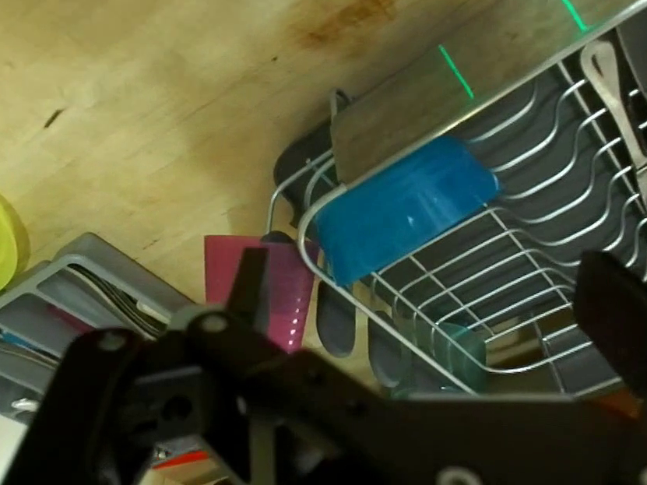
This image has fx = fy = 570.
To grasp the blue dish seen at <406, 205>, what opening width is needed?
4.7 cm
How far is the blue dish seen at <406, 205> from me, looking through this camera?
30.2 cm
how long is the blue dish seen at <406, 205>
10.2 cm
